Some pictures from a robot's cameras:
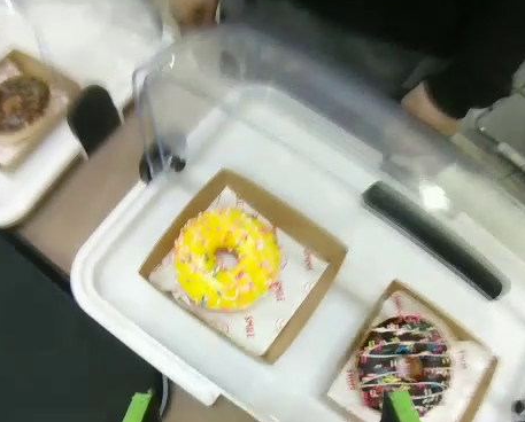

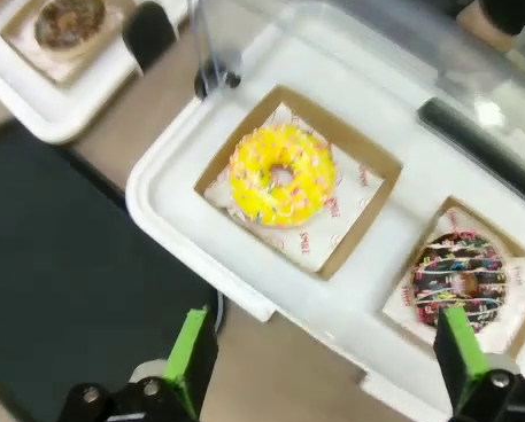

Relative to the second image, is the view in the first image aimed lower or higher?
higher

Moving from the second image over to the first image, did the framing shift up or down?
up

